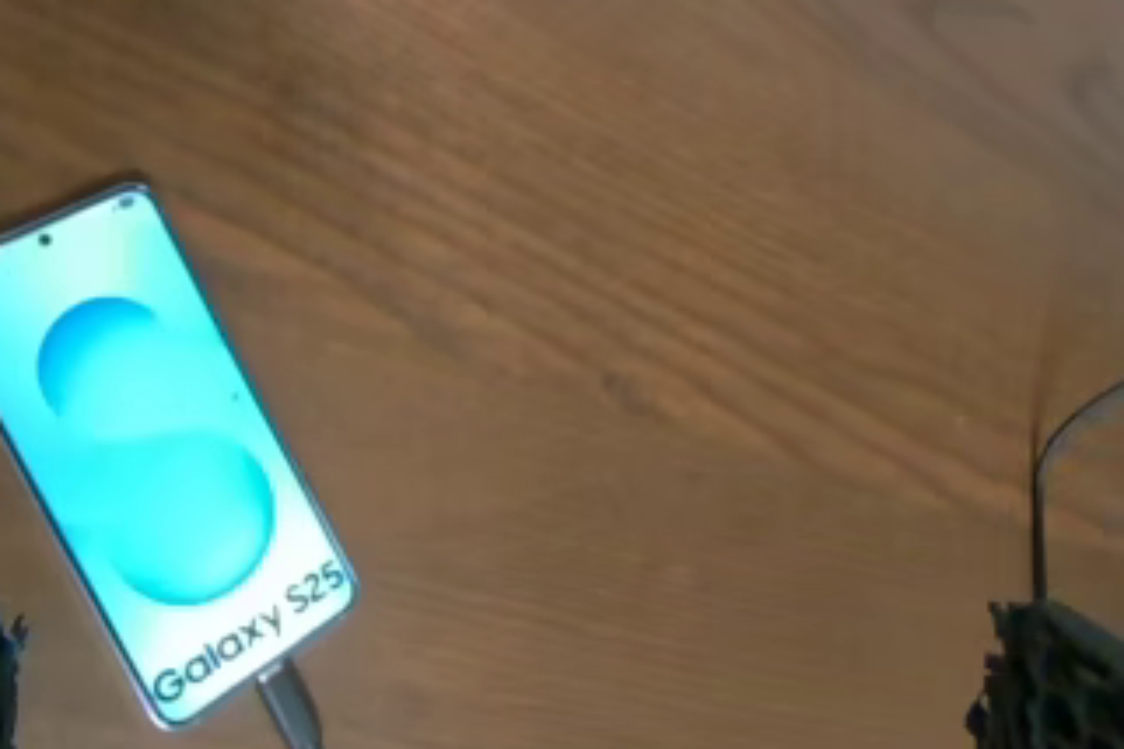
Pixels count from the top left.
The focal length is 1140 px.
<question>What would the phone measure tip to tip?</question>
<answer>It's about 146 millimetres long.</answer>
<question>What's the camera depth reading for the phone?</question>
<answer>Its depth is about 328 millimetres.</answer>
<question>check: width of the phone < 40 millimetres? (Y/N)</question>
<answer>N</answer>
